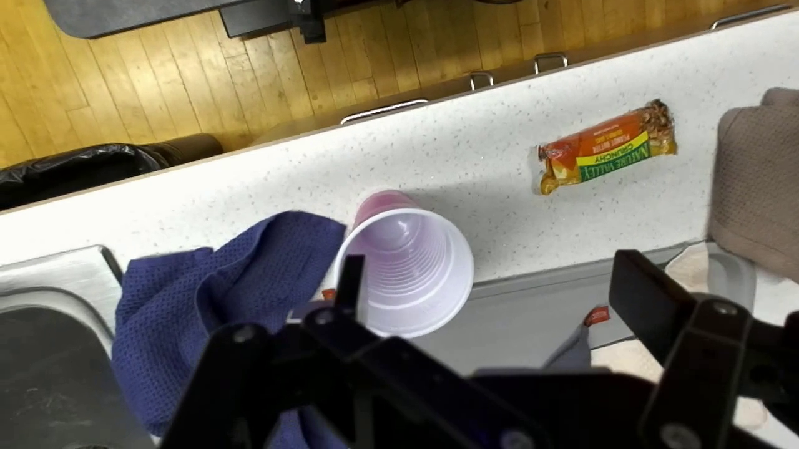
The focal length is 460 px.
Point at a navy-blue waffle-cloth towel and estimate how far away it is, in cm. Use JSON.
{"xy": [201, 289], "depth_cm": 36.6}
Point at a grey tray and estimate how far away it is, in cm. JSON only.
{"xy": [522, 312], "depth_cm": 45.1}
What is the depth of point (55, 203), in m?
0.368
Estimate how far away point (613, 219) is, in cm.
43.8
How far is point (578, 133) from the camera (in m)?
0.396
